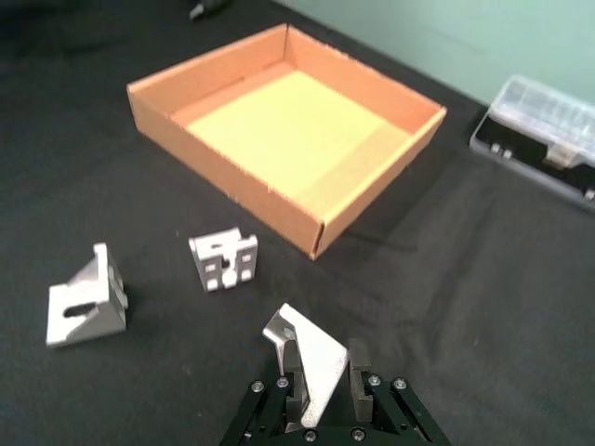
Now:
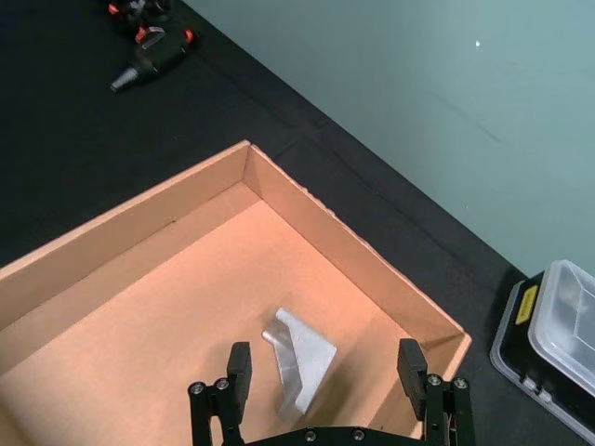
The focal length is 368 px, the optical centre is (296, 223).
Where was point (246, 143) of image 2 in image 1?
[285, 27]
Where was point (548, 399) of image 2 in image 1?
[509, 155]
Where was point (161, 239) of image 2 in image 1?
[238, 87]
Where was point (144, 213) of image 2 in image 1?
[229, 63]
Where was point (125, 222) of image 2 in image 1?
[220, 65]
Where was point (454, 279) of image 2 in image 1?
hidden
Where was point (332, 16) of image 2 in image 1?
out of view
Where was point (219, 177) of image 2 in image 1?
[270, 51]
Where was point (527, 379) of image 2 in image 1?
[494, 144]
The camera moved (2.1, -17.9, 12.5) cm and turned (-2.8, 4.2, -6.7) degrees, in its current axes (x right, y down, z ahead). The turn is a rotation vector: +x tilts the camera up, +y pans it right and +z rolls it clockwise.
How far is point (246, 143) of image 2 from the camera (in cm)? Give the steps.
Match in image 1: (285, 27)
Lens distortion: small
Corrected for the turn = (285, 27) rotated by (2.8, -4.2, 6.7) degrees = (282, 1)
Disparity in y = 1 - 143 = -142 px
Pixels from centre = 1 - 223 = -222 px
Depth = (focal length * move down - pixels from centre * move ahead) / disparity = (368 * (-17.9) - (-222) * 12.5) / (-142) = (-6587.2 - (-2775)) / (-142) = -3812.2 / (-142) = 26.8 cm
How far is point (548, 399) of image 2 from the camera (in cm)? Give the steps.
Match in image 1: (509, 155)
Lens distortion: small
Corrected for the turn = (509, 155) rotated by (2.8, -4.2, 6.7) degrees = (483, 162)
Disparity in y = 162 - 399 = -237 px
Pixels from centre = 162 - 223 = -61 px
Depth = (focal length * move down - pixels from centre * move ahead) / disparity = (368 * (-17.9) - (-61) * 12.5) / (-237) = (-6587.2 - (-762.5)) / (-237) = -5824.7 / (-237) = 24.6 cm
